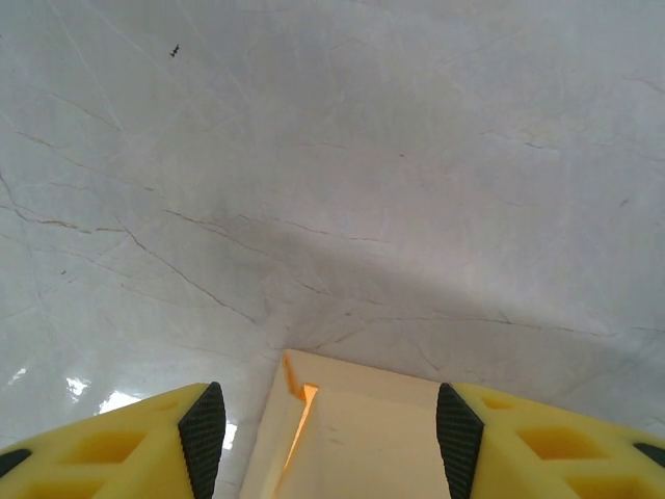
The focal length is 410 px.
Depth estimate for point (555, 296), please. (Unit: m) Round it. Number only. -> 0.19
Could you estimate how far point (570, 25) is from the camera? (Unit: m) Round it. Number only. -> 0.18
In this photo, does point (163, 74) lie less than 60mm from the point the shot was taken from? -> no
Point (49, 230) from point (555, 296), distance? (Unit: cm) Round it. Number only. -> 21
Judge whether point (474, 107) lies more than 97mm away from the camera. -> yes
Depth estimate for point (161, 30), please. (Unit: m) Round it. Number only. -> 0.14
